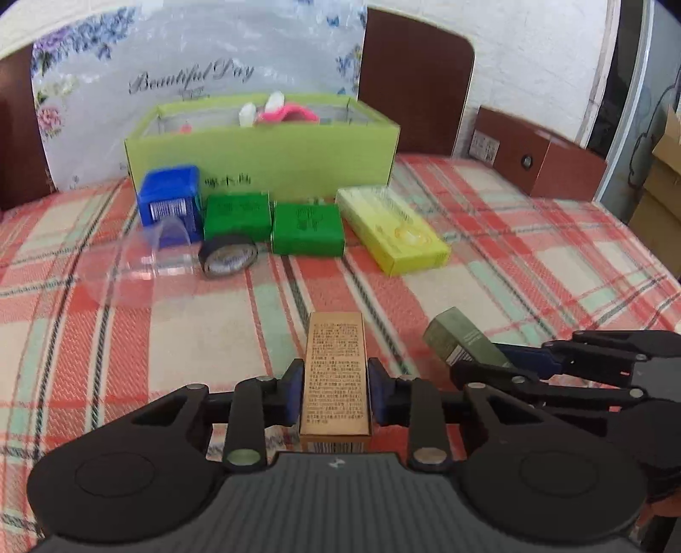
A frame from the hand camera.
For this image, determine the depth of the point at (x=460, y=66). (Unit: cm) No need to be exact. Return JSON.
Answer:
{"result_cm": 42}
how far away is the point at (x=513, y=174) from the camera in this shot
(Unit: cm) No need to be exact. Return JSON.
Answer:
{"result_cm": 47}
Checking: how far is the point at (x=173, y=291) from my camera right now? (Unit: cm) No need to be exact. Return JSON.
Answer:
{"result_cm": 23}
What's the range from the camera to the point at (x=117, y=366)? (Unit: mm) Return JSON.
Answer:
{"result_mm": 172}
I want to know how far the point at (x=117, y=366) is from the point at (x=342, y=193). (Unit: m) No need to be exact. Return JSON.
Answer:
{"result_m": 0.26}
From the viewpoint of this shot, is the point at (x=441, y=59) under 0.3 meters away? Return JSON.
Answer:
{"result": false}
